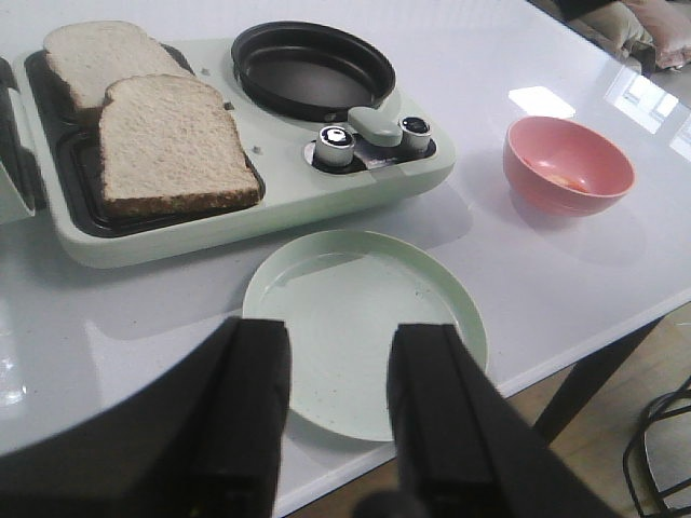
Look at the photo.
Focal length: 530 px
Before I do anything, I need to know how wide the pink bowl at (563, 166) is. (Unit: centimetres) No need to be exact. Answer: 14
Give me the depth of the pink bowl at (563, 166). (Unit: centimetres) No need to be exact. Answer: 60
